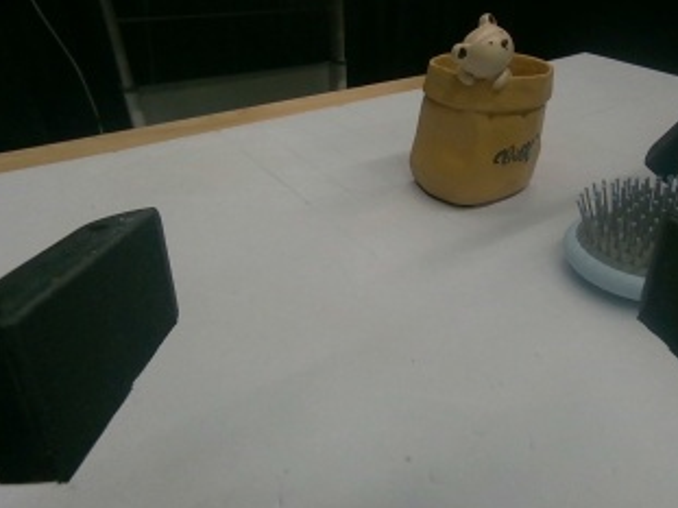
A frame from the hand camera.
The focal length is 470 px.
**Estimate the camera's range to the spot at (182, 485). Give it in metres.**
0.152 m

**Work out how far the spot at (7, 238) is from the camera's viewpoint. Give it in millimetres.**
273 mm

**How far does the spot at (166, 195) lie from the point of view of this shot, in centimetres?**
31.4 cm

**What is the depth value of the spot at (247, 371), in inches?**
7.4 in

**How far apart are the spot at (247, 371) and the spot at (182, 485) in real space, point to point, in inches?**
1.9 in

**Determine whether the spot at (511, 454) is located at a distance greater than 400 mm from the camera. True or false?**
false

